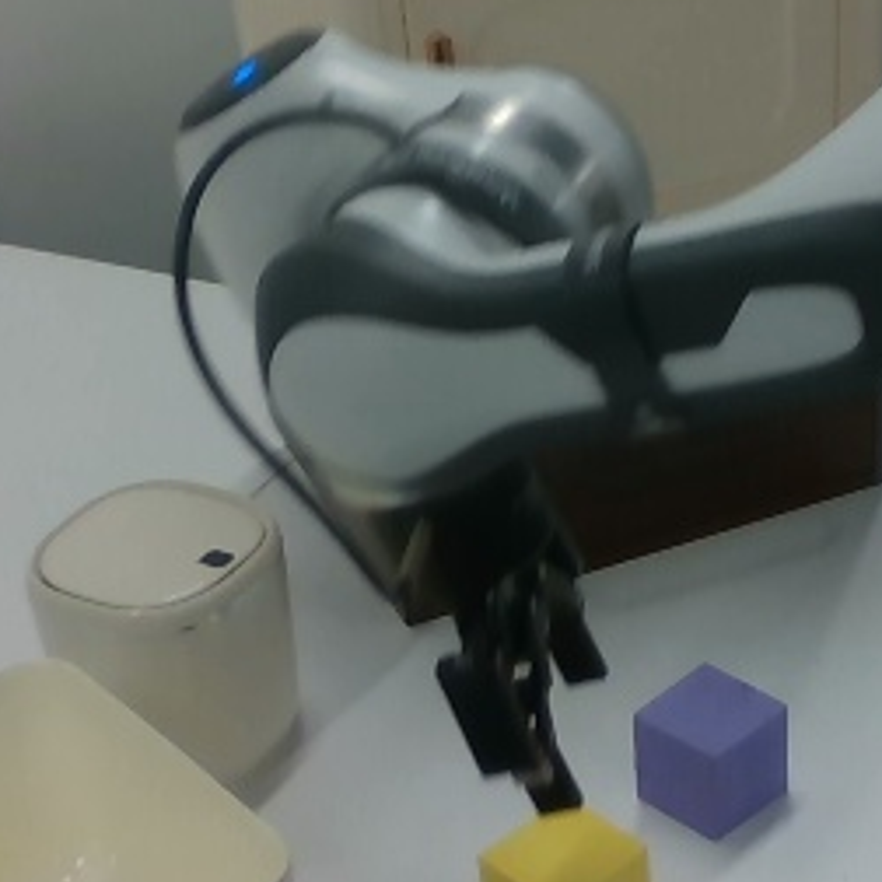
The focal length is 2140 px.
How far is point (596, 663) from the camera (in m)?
1.009
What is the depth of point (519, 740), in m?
0.889
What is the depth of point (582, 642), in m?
1.003
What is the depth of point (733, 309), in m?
0.650
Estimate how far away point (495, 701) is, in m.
0.883
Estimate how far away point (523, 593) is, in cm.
92.1
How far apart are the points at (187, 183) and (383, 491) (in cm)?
14.7
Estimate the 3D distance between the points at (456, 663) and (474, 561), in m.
0.043
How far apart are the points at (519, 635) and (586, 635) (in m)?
0.093
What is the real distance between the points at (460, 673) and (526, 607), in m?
0.053
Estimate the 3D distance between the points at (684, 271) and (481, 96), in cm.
15.9
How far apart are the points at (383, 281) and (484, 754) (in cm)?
27.1
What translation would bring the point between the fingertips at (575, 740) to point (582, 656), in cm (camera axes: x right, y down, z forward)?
0.5, -3.6, 2.8
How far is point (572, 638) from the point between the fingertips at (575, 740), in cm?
5.1
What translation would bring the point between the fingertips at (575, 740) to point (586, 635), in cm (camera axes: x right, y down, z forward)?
0.6, -4.7, 2.1
